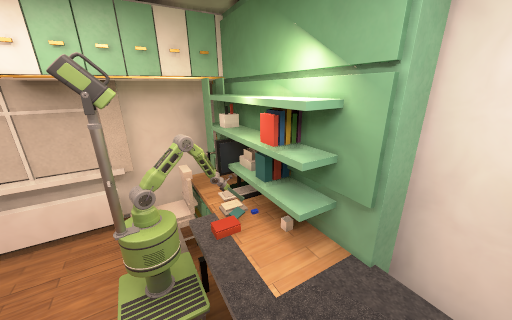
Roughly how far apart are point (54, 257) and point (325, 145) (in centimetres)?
325.2

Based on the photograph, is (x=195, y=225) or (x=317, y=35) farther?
(x=195, y=225)

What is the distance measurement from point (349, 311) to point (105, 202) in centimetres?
295.3

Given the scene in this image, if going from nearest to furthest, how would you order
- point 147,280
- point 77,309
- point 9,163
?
point 147,280 < point 77,309 < point 9,163

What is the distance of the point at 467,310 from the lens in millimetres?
1212

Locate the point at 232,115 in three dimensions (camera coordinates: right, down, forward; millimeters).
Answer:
(-253, -480, 2318)

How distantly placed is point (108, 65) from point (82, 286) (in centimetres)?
219.6

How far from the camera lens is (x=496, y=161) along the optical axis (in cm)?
101.3

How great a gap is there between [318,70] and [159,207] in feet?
7.075

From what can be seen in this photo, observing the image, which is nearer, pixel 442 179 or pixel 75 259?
pixel 442 179

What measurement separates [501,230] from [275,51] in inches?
67.79

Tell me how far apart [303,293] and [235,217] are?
75.6 cm

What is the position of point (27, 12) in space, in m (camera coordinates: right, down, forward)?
(-1.868, -1.206, 1.756)

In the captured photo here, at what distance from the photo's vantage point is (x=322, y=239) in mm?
1587

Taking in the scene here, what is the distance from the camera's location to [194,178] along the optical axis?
8.860ft

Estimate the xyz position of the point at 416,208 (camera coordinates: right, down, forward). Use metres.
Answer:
(1.009, 0.305, 1.351)

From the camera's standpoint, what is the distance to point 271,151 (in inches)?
58.16

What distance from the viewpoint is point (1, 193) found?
7.441 feet

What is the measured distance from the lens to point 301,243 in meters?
1.550

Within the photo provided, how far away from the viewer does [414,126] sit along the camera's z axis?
1.135 metres

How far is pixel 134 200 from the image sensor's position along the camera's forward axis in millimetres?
1247

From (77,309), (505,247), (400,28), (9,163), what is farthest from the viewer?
(9,163)

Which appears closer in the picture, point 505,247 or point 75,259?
point 505,247
